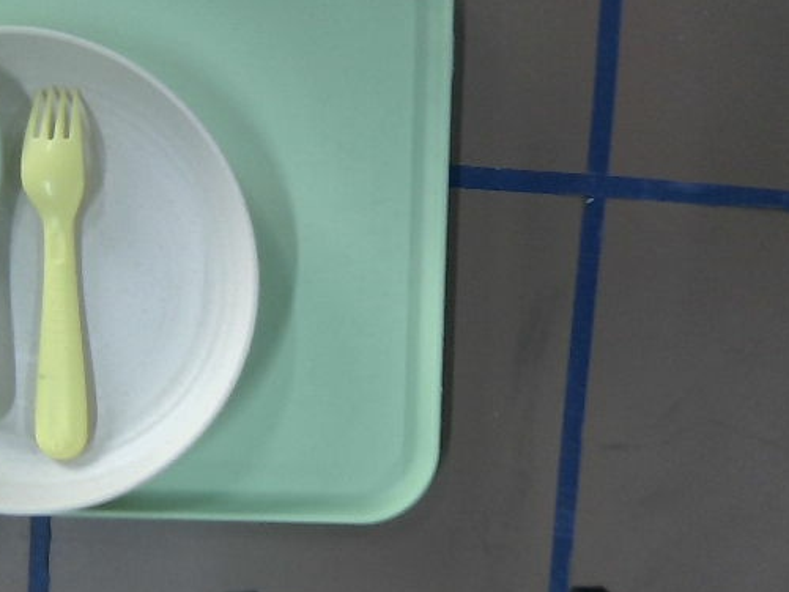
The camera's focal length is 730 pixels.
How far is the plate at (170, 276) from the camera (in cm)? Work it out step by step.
True size ~ 19.8 cm
Edge pixels: (54, 32), (54, 512)
Apparent size = 512 - 32 = 480 px
Depth = focal length * true size / apparent size = 730 * 19.8 / 480 = 30.1 cm
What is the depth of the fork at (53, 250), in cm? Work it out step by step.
True size ~ 16.1 cm
Edge pixels: (53, 87), (55, 458)
Apparent size = sqrt((55 - 53)**2 + (458 - 87)**2) = 371 px
Depth = focal length * true size / apparent size = 730 * 16.1 / 371 = 31.7 cm
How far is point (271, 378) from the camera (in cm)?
33.2
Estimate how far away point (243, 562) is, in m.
0.340
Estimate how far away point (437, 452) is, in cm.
32.7
